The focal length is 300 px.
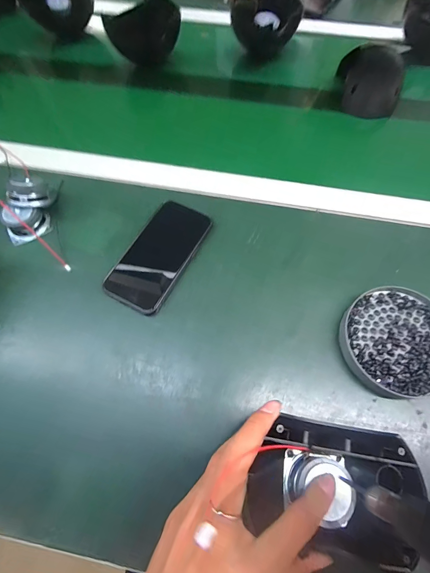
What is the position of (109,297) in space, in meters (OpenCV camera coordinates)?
(-0.119, 0.013, 0.344)

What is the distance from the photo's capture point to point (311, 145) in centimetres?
85.0

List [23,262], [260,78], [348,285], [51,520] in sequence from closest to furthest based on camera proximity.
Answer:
[51,520] → [348,285] → [23,262] → [260,78]

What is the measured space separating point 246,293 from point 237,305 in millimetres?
18

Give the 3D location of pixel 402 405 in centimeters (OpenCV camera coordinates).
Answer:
(18.7, 11.8, 28.6)

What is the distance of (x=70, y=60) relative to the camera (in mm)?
661

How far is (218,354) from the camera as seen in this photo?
1.031 ft

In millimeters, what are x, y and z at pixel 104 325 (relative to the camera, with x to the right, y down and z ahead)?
(-121, 43, 334)

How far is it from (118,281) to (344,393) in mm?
273

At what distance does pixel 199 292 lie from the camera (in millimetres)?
341

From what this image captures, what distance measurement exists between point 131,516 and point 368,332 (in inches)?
10.96

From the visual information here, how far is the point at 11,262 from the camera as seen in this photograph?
37.3 centimetres

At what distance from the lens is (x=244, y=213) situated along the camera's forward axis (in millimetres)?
386

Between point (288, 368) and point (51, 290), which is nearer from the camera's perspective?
point (288, 368)

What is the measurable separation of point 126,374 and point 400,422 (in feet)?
0.908

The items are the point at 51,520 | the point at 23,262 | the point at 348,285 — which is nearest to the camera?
the point at 51,520

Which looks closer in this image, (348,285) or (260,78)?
(348,285)

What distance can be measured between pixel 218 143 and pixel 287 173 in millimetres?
239

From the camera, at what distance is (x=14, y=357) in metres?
0.327

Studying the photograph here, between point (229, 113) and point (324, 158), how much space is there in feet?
1.046

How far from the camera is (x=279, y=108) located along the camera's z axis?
2.471ft

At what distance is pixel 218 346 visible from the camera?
0.318 metres

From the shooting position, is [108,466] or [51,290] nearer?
[108,466]
